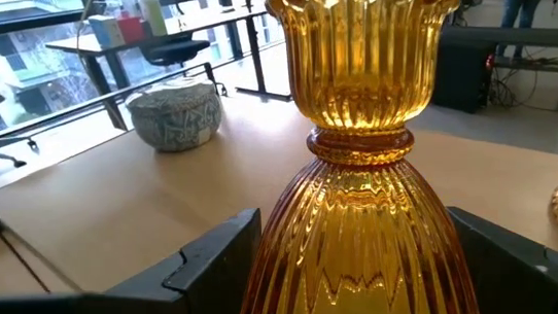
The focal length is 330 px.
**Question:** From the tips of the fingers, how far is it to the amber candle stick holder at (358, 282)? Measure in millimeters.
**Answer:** 39 mm

